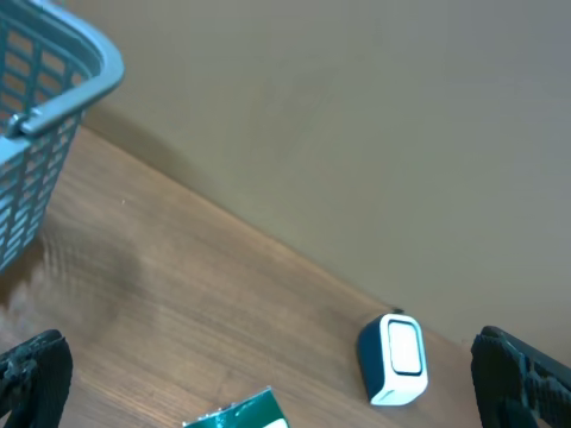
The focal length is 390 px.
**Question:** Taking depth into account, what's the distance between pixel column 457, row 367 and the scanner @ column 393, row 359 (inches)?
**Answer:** about 10.1 in

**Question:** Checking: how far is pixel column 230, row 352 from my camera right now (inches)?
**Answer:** about 20.8 in

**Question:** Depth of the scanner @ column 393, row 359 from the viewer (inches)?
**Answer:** about 23.0 in

